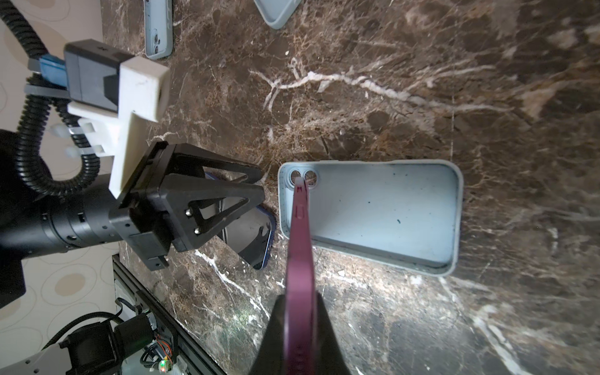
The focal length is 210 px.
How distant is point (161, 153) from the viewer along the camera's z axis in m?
0.20

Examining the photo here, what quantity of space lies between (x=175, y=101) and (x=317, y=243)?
31.9cm

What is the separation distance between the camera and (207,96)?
290 millimetres

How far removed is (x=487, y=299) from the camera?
13.5 cm

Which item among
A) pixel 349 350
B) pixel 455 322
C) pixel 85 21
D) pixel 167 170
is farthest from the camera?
pixel 85 21

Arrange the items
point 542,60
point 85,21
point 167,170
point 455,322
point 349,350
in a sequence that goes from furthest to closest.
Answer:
point 85,21 > point 349,350 > point 167,170 > point 455,322 > point 542,60

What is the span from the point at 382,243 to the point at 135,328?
0.53 meters

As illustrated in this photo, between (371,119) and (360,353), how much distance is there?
19.3 cm

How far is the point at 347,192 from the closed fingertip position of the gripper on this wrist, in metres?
0.11

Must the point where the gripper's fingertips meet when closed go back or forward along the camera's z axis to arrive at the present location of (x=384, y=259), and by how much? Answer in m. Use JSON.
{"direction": "forward", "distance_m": 0.074}

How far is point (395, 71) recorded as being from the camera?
154 millimetres

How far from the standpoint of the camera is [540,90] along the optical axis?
0.374 feet

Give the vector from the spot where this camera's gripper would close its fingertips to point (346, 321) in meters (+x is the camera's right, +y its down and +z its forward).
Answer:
(0.044, 0.067, 0.100)

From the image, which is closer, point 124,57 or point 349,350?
point 124,57

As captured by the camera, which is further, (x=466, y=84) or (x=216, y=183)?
(x=216, y=183)

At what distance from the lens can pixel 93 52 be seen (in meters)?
0.12

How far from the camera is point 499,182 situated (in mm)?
127

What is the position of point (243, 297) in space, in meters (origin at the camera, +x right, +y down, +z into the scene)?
(-0.076, 0.142, 0.283)

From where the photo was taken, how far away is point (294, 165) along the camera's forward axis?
21.3cm

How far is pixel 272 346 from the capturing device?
0.211ft

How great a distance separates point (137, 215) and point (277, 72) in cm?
17.3

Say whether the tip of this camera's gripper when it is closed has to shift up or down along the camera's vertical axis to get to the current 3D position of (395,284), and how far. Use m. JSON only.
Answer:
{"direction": "down", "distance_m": 0.023}

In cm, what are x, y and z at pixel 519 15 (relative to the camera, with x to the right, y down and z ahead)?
(12.2, -8.9, 11.6)

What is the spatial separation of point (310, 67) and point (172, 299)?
469mm

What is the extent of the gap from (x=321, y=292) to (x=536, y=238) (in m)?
0.16

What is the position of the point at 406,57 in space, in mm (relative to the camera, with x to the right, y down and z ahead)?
(76, -86, 149)

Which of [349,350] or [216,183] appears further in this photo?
[349,350]
